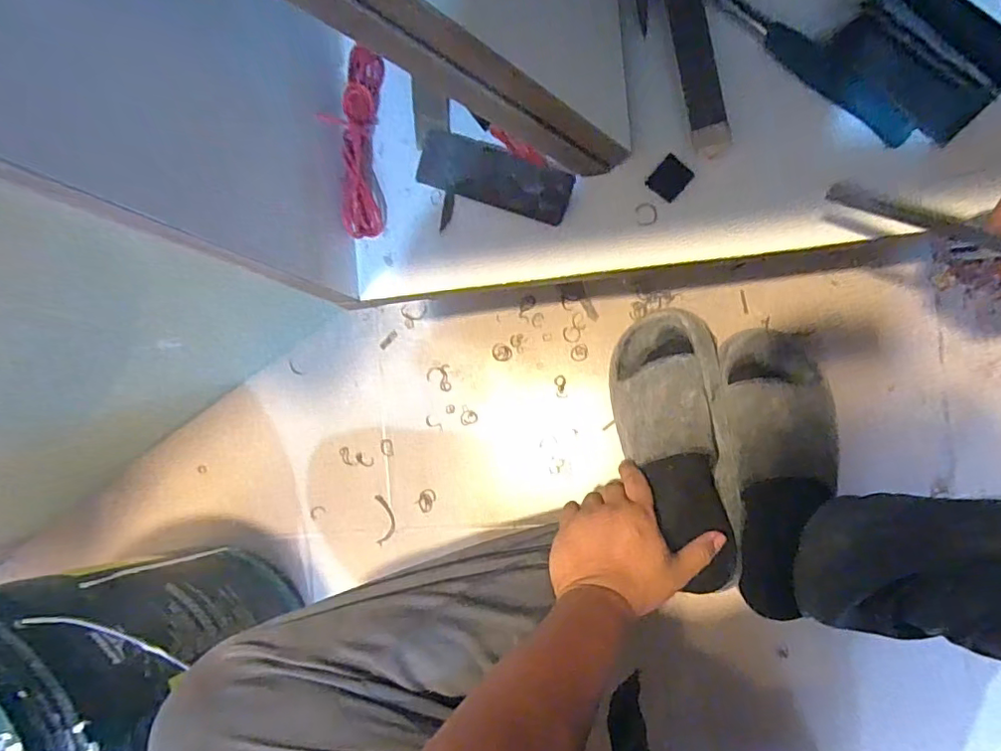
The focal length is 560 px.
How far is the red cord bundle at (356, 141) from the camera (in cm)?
46.2
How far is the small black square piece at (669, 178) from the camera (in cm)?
44.1
